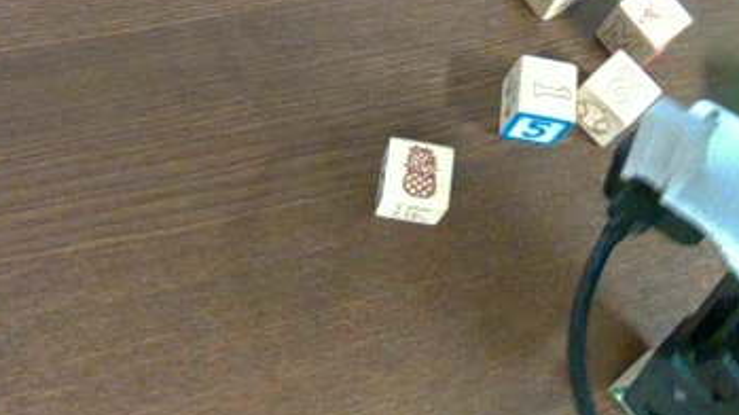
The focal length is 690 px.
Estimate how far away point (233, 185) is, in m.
0.327
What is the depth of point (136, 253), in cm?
31.3
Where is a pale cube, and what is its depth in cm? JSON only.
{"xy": [420, 164], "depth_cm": 31.3}
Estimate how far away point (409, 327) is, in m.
0.329
